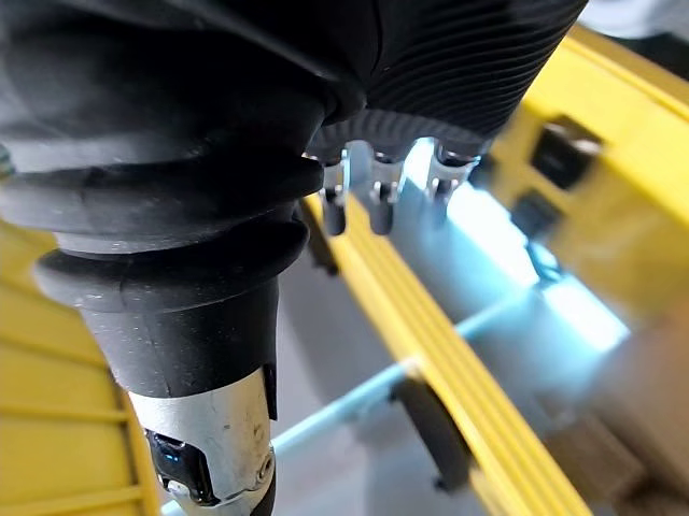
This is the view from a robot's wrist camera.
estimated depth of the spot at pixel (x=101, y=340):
0.063 m
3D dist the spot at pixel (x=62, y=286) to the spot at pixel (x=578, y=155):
0.735 m
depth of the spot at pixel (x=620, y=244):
0.575 m
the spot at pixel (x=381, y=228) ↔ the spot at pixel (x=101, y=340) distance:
0.159 m
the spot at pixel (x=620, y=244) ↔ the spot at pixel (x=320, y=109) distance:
0.724 m
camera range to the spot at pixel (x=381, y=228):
0.198 m
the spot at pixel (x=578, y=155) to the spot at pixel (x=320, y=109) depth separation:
0.510 m
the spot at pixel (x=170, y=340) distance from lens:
0.063 m
